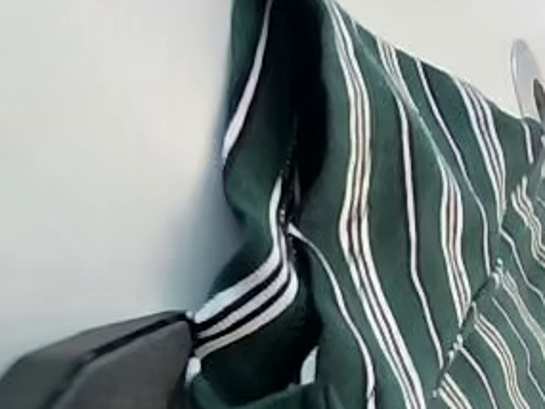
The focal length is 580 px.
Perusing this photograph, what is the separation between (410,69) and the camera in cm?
17.1

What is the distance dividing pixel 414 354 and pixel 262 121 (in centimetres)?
6.2

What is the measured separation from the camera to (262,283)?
9.7 cm

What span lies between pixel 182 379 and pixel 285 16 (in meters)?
0.07

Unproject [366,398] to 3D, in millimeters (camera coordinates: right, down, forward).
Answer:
(17, 36, 104)

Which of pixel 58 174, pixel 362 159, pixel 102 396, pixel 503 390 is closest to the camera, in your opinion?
pixel 102 396

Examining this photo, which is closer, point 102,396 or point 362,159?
point 102,396

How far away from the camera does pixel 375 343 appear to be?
0.11 metres

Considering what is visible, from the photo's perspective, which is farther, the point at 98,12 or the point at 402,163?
the point at 402,163

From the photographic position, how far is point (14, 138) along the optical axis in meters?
0.09

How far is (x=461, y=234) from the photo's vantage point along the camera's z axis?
0.16 metres

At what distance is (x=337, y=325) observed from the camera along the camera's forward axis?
0.10m

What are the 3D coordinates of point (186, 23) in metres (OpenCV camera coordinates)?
(-0.016, -0.034, 0.121)

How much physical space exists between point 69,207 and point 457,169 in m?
0.12

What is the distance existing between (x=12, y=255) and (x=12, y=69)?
0.03m

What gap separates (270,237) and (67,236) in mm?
32

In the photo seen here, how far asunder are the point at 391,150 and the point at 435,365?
54mm

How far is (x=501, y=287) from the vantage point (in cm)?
18.7

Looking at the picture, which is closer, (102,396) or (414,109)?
(102,396)

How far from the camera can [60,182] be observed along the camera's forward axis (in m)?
0.09

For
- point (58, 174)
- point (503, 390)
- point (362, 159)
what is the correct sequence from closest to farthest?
point (58, 174) → point (362, 159) → point (503, 390)

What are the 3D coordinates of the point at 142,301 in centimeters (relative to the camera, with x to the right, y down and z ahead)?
(-2.1, 1.6, 9.8)

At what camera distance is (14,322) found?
83mm
